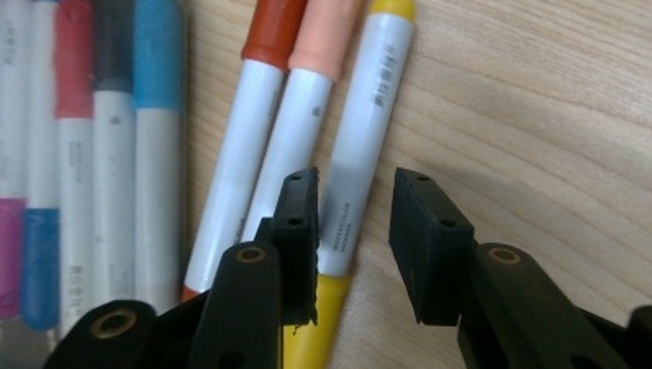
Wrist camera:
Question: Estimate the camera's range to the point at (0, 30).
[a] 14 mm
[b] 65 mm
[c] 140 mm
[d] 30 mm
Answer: c

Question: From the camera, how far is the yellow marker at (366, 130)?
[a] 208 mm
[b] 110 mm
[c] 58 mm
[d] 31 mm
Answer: b

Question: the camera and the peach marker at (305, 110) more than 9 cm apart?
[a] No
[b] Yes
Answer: b

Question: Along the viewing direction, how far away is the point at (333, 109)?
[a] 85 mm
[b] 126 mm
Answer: b

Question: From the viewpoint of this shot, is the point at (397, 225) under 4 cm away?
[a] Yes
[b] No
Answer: b

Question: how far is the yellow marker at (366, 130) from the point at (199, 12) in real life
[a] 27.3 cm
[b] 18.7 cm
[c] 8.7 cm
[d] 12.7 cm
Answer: c

